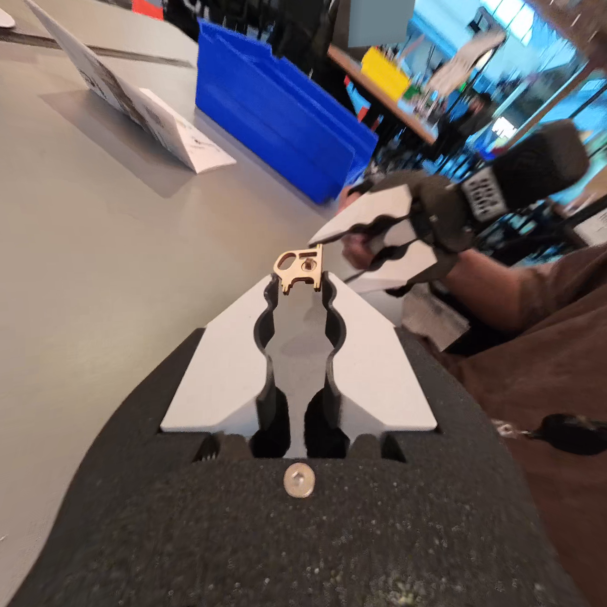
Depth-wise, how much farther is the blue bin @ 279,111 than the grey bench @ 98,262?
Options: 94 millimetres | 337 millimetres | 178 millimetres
178 millimetres
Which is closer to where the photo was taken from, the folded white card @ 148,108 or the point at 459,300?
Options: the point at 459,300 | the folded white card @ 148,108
the folded white card @ 148,108
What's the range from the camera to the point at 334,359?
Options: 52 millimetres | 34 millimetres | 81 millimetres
81 millimetres
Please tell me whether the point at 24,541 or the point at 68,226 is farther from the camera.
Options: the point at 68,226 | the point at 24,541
the point at 68,226
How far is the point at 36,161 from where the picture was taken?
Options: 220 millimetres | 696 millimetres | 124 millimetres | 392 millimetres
220 millimetres
